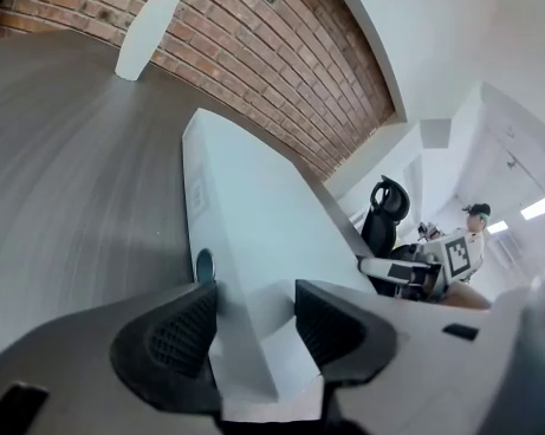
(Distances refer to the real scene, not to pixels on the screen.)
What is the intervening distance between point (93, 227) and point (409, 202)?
93.3 cm

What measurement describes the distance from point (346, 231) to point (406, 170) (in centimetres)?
188.9

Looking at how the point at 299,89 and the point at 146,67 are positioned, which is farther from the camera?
the point at 299,89

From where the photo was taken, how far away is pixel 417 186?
2077 millimetres

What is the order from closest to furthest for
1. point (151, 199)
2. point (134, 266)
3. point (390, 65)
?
point (134, 266)
point (151, 199)
point (390, 65)

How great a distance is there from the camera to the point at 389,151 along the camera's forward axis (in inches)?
41.35

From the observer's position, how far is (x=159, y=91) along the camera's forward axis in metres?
0.31

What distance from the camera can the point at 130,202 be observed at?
0.453 feet

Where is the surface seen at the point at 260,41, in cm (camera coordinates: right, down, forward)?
(-3.1, -66.7, 49.0)

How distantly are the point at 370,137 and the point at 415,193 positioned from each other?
1.93m

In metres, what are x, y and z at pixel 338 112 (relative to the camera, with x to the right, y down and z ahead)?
(0.395, -0.592, 0.899)

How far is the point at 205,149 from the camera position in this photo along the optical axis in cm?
14.0

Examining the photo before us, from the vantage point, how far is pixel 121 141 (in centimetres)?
16.4

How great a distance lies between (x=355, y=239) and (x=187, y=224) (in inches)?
24.06

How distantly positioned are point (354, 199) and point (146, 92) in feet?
4.64

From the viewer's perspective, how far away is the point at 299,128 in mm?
892

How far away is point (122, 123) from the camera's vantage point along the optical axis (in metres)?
0.18

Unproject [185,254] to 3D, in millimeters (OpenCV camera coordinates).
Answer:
(-79, 36, 153)

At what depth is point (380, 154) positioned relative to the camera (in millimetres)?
1095

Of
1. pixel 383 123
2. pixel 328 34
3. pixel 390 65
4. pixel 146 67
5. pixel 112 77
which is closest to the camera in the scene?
pixel 112 77

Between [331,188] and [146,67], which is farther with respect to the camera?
[331,188]

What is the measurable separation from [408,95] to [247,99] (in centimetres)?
95.8

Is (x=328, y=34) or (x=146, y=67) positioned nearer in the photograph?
(x=146, y=67)
